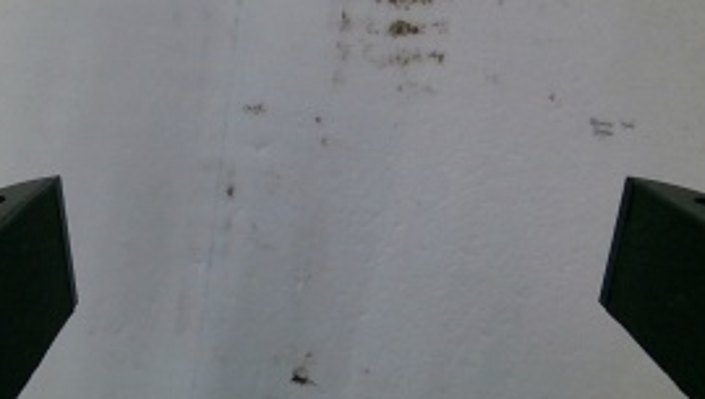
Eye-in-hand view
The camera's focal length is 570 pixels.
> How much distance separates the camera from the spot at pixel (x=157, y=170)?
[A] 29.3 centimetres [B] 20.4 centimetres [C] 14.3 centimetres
[B] 20.4 centimetres
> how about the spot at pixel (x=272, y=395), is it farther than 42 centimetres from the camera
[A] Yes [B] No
[B] No
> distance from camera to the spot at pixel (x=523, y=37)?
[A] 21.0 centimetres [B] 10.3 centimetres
[A] 21.0 centimetres
